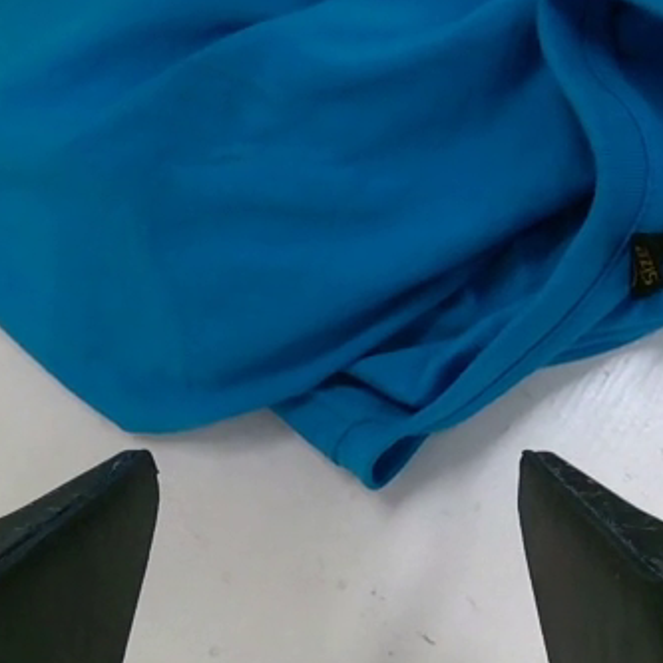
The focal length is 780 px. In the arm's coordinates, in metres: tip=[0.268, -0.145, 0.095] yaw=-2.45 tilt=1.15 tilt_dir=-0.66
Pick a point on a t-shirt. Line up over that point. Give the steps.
T-shirt: at (337, 162)
Spot straight below the gripper: (468, 494)
Gap right in the image ≈ -0.023 m
Gap up in the image ≈ 0.090 m
Image right, in the arm's axes = (cos(yaw), sin(yaw)) = (cos(-2.45), sin(-2.45)) = (-0.770, -0.638)
Image up, in the arm's axes = (-sin(yaw), cos(yaw)) = (0.638, -0.770)
Move = gap right × image right + gap up × image up = -0.023 × (-0.770, -0.638) + 0.090 × (0.638, -0.770) = (0.075, -0.055) m
New position = tip + move = (0.268, -0.145) + (0.075, -0.055) = (0.343, -0.200) m
Length of the move = √(0.075² + (-0.055)²) = 0.093 m
Lined up already (within 0.02 m)? 0.093 ≥ 0.02, so no
